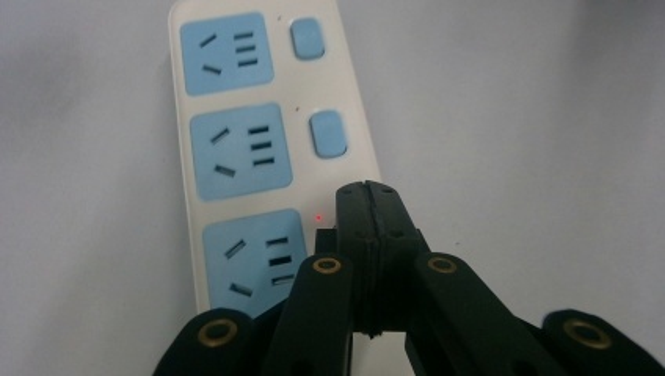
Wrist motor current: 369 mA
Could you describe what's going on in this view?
A white power strip with light blue socket panels and blue switches lies on a plain pale surface. A black gripper with brass-coloured rings at its joints reaches in from the bottom, with its jaws closed over part of the strip. A small red light glows near the jaws.
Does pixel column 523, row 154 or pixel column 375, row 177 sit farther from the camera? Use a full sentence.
Of the pair pixel column 523, row 154 and pixel column 375, row 177, the one farther out is pixel column 523, row 154.
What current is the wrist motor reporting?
The wrist motor is reporting 369 mA.
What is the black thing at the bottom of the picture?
A robot gripper.
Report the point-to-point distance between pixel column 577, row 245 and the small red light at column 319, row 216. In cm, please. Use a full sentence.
Pixel column 577, row 245 and the small red light at column 319, row 216 are 11.6 centimetres apart.
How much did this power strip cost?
Can't tell from the photo.
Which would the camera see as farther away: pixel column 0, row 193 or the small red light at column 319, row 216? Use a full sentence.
Of pixel column 0, row 193 and the small red light at column 319, row 216, the one farther from the camera is pixel column 0, row 193.
